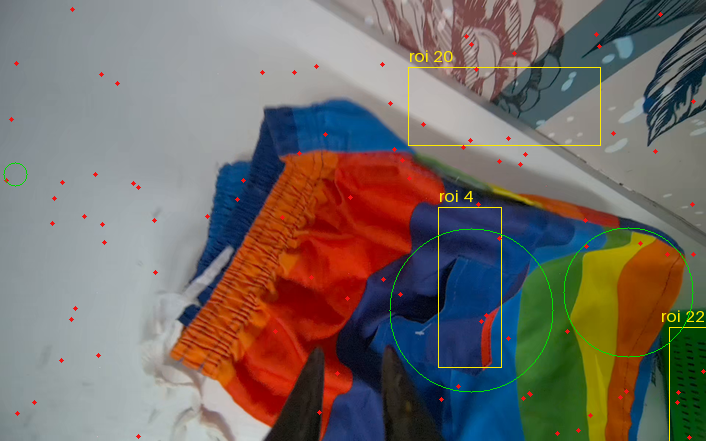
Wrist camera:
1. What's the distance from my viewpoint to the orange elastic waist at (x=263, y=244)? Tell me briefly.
It's roughly 16.9 centimeters from the lens.
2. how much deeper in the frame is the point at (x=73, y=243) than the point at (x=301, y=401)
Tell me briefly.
by 11.3 centimeters
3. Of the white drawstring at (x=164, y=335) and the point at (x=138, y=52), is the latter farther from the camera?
Yep.
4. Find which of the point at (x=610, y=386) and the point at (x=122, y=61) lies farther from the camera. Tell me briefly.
The point at (x=610, y=386), I'd say.
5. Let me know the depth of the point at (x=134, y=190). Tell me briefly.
The camera is 19.8 centimeters from the point at (x=134, y=190).
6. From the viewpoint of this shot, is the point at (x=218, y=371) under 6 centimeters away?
Nope.
